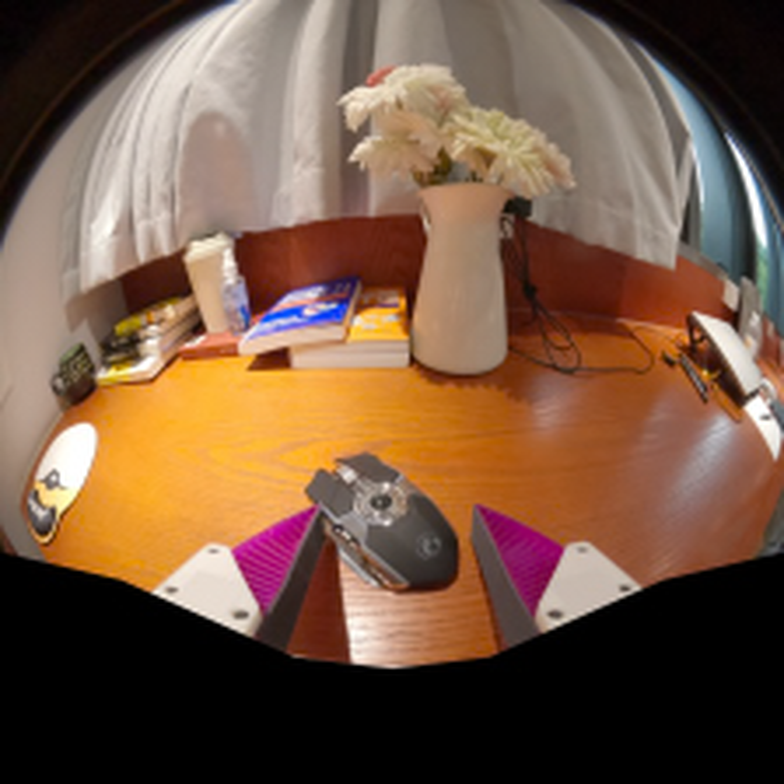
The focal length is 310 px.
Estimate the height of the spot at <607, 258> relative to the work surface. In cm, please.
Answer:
It's 13.4 centimeters up.
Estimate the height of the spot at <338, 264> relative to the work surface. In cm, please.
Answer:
It's 8.9 centimeters up.
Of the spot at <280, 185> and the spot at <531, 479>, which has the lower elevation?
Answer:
The spot at <531, 479> is lower.
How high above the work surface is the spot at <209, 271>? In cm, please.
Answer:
Its height is 13.5 centimeters.
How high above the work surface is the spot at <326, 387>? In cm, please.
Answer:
It's 0.0 centimeters up.
